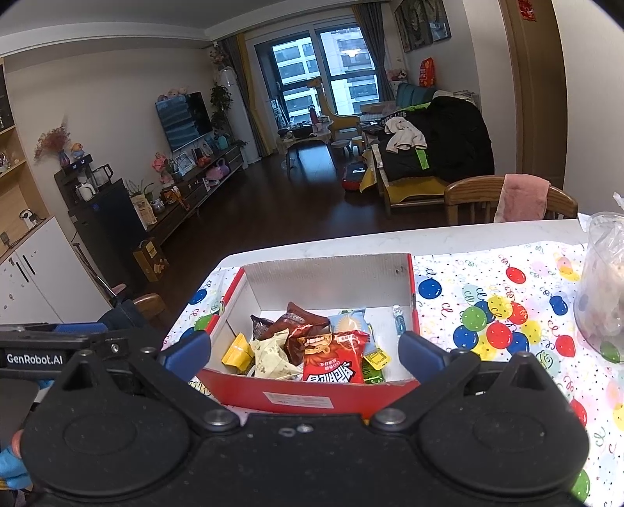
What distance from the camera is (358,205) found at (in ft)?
7.959

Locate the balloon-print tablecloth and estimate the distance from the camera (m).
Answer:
(499, 312), 0.393 m

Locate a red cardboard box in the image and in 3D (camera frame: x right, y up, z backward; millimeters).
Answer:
[308, 398], at (3, -148, -305)

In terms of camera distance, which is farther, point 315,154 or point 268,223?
point 315,154

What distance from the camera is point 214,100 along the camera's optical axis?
12.594 feet

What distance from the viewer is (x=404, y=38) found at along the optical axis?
2.843m

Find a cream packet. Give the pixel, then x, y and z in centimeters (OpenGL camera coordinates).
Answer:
[273,357], at (-4.2, -11.7, -36.1)

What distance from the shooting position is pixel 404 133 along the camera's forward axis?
169.3cm

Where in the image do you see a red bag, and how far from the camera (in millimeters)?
(334, 361), 352 millimeters

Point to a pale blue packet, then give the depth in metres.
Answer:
(351, 322), 0.402 metres

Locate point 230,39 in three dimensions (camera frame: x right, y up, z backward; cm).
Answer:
(-124.3, 370.9, -356.6)

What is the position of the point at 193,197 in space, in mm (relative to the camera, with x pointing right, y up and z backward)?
(-1282, 785, -3079)

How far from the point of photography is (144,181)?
8.836ft

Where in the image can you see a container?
[603,281]

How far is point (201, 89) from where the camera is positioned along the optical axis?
11.940ft

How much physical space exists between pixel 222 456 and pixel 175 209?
3.056 meters

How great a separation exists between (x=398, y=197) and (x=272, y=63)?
3805 millimetres

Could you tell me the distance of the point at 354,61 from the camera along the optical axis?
382.8 centimetres

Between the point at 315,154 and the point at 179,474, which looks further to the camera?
the point at 315,154

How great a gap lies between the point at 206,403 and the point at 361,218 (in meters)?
2.249

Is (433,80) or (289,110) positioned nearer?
(433,80)

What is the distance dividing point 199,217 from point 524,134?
10.785 ft

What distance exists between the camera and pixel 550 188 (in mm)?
600
